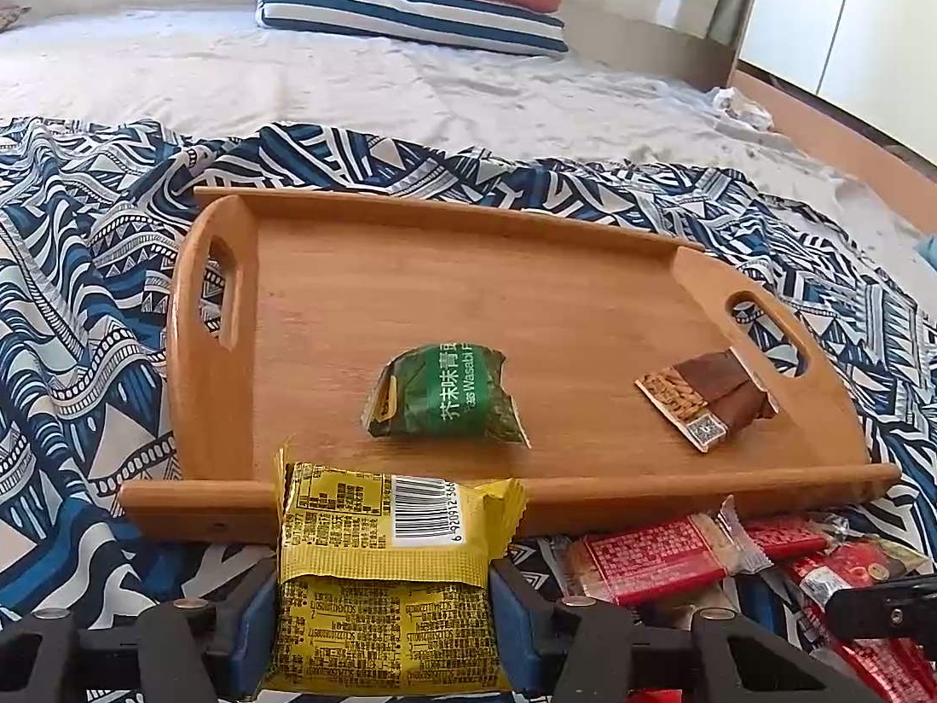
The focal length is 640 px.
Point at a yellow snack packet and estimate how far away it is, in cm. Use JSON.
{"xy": [389, 566], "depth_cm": 14.2}
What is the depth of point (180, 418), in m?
0.210
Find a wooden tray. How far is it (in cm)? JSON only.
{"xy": [308, 293], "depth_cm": 32.3}
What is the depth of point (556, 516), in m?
0.221
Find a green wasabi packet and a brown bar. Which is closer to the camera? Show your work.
Green wasabi packet: at (448, 395), depth: about 24.5 cm
Brown bar: at (708, 395), depth: about 28.9 cm
Compare the depths: 24.5 < 28.9
Closer to the camera: green wasabi packet
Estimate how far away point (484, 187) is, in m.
0.479
